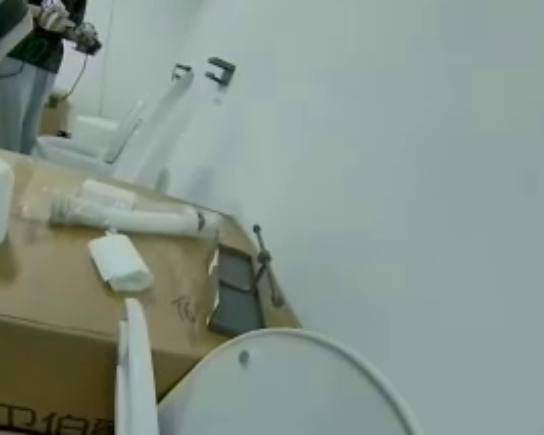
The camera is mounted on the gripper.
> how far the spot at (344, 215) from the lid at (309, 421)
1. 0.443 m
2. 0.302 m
1
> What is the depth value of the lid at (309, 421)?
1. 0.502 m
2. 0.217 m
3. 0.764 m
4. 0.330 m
2
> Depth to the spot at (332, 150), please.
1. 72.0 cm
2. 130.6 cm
1
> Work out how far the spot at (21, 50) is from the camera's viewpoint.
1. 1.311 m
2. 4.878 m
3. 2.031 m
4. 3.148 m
1
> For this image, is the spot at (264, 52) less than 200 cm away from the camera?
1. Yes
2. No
1
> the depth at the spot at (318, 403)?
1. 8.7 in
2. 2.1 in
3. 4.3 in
1
